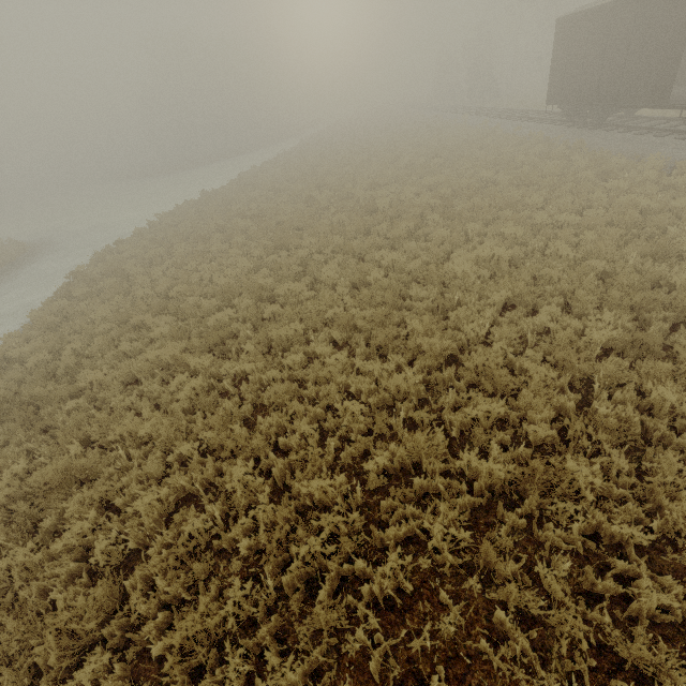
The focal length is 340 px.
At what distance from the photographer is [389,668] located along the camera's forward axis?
3.56 meters

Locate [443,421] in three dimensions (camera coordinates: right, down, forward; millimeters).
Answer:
(1723, 1355, 5898)

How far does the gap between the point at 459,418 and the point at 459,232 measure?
27.1 ft

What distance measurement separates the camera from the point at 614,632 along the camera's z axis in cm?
321

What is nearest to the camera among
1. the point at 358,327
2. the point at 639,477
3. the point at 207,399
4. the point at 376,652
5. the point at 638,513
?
the point at 376,652

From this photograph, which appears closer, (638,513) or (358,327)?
(638,513)

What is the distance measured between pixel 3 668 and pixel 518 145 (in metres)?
25.7

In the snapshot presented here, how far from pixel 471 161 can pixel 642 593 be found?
1891 centimetres

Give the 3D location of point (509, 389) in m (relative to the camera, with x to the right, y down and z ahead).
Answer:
(2.83, 0.79, 5.83)

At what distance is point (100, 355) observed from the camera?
376 inches

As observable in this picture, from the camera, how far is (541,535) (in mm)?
4133

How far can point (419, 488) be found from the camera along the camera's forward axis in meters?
4.89

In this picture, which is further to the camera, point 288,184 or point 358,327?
point 288,184

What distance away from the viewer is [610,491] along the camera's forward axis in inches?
172

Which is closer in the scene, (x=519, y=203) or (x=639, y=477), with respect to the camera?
(x=639, y=477)

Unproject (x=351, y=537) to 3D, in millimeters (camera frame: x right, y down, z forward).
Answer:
(110, 2659, 4688)

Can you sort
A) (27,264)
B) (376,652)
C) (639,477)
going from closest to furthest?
(376,652), (639,477), (27,264)

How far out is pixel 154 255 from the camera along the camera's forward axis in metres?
15.9

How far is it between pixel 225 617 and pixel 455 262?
8.75 m

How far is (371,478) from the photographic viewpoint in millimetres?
5016

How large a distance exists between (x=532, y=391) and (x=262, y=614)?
5.03 m

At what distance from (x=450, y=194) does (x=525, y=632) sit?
1476cm

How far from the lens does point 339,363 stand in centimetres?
698
